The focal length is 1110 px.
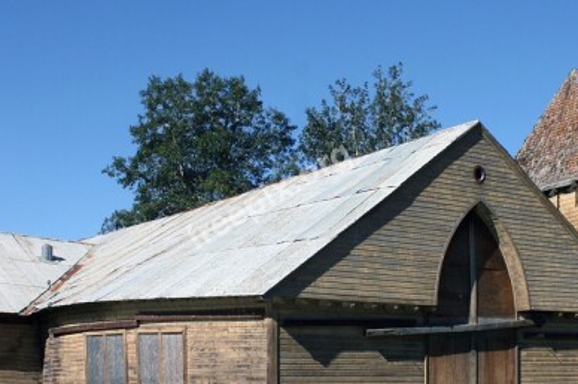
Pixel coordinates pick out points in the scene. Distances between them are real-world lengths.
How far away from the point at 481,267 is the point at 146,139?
3321cm

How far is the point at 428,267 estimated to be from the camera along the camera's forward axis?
23.7 m

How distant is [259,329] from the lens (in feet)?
69.8

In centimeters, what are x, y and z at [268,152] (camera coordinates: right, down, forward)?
(-104, -204, 5754)

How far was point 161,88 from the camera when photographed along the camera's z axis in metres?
56.2

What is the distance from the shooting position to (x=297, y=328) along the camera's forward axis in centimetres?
2149

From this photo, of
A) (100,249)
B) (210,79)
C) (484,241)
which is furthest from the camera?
(210,79)

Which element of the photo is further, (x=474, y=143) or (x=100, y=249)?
(x=100, y=249)

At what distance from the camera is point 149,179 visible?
2214 inches

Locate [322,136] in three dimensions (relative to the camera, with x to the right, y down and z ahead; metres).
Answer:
(1.76, -2.92, 58.11)

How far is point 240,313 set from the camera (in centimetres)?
2178

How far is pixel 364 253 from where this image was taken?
22.6 meters

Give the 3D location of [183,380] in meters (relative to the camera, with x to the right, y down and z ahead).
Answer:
(-2.23, 4.01, 23.37)

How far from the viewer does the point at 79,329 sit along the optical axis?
91.8ft

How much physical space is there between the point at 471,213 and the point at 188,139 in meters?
32.2

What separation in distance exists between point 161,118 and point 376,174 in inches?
1246

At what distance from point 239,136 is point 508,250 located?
32426mm

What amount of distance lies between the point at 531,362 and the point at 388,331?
4714 mm

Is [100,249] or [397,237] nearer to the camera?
[397,237]

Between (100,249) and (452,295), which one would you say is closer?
(452,295)

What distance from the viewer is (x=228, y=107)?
56.6 meters

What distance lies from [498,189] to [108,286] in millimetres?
9901

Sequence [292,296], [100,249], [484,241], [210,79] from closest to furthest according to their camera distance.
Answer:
[292,296] → [484,241] → [100,249] → [210,79]
